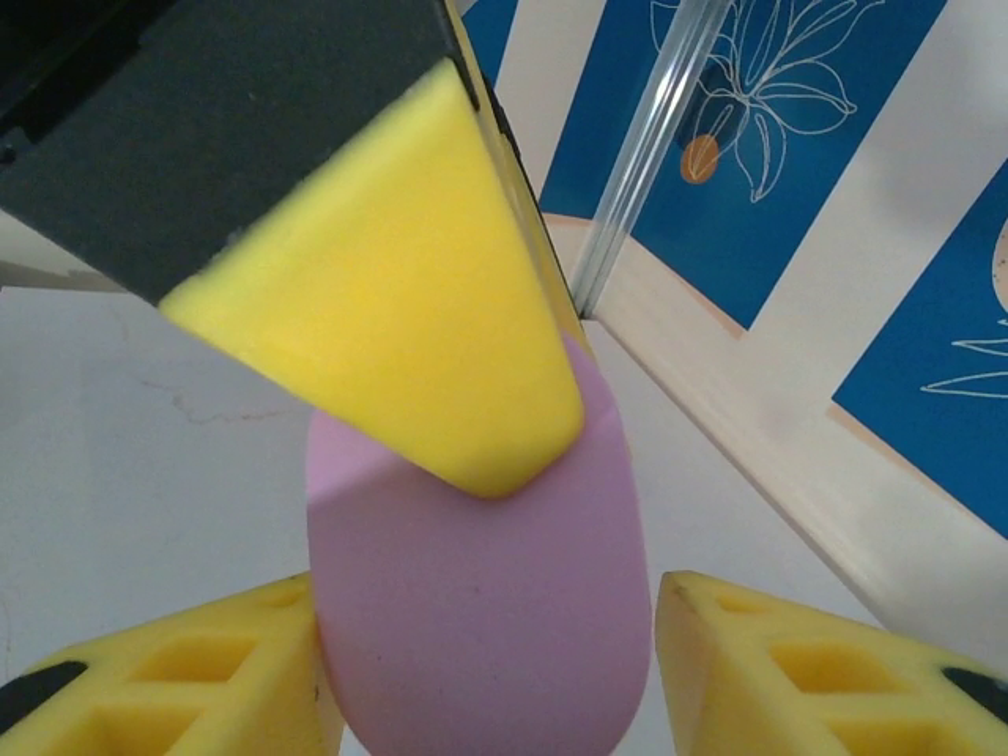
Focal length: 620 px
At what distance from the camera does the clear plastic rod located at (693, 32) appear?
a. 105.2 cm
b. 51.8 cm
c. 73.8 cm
c. 73.8 cm

